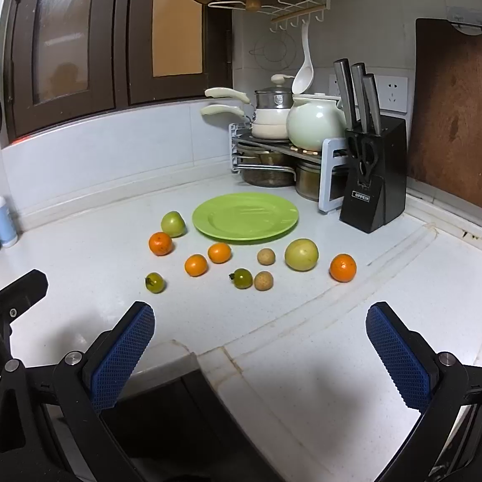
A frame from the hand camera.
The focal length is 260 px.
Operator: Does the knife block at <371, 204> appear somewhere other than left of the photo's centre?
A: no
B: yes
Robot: B
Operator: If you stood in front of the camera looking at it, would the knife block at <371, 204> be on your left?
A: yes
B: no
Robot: A
